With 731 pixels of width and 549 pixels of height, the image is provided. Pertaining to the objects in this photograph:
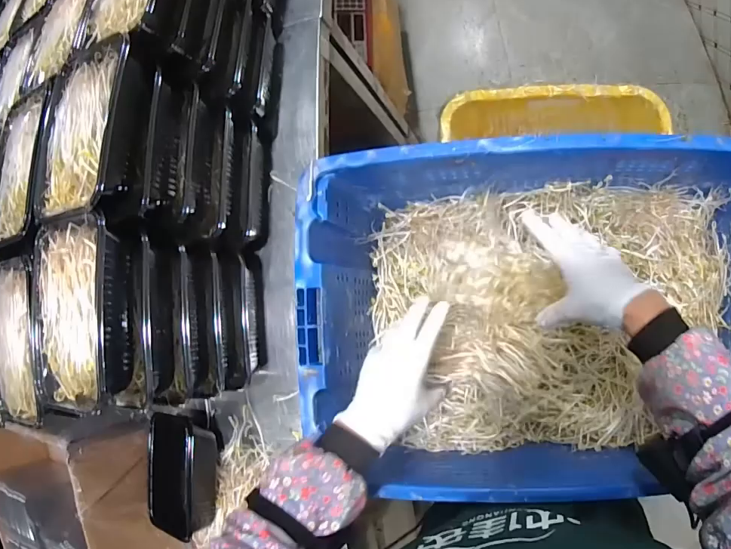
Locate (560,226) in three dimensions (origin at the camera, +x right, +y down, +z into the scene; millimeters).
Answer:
(218, -57, 489)

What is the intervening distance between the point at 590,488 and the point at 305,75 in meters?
0.660

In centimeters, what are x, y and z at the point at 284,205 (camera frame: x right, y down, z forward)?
(-11.3, -9.6, 63.5)

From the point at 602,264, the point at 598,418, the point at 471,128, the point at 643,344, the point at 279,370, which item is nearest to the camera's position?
the point at 643,344

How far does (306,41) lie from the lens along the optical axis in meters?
0.651

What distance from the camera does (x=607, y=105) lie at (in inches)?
28.37

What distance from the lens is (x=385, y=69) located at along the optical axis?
3.499 ft

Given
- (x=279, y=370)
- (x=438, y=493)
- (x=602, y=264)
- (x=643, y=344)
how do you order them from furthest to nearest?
(x=279, y=370), (x=438, y=493), (x=602, y=264), (x=643, y=344)

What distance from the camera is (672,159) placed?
43.8cm

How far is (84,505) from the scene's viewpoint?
501mm

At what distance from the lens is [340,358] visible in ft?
1.833

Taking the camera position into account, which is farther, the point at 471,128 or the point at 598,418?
the point at 471,128

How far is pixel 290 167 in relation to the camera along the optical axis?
63.0 centimetres

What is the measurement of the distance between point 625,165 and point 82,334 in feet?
1.973

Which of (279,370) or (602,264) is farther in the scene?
(279,370)

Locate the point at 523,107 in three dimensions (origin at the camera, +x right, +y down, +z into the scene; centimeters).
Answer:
(29.6, -32.9, 82.1)

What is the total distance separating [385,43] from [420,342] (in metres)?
0.877

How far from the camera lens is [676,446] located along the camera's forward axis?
0.317 metres

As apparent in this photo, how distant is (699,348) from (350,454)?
1.097 feet

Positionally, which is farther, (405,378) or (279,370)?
(279,370)

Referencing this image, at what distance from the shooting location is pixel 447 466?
1.768 ft

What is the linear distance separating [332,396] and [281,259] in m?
0.202

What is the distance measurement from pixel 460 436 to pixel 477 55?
123.7 centimetres
